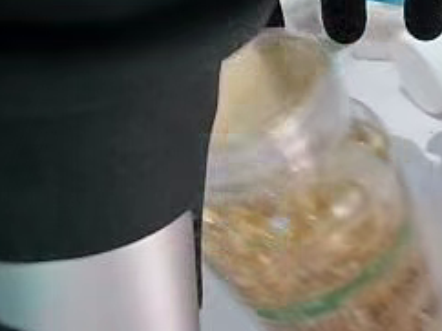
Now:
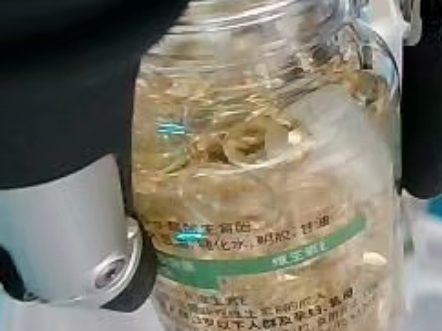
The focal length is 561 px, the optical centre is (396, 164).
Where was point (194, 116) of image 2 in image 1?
moved
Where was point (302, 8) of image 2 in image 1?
moved
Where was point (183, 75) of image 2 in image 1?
moved
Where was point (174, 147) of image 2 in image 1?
moved
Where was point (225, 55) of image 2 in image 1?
moved
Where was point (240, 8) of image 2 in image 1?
moved
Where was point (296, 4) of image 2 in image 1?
moved
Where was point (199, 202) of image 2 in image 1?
moved
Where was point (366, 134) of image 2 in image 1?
moved
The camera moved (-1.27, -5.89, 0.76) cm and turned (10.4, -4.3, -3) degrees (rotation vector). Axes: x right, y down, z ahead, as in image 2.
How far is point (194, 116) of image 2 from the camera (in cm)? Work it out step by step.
In image 1: it moved, so can't triangulate
Depth by eye ≈ 7.9 cm
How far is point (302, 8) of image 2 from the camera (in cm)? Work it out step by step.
In image 1: it moved, so can't triangulate
Depth by eye ≈ 8.0 cm
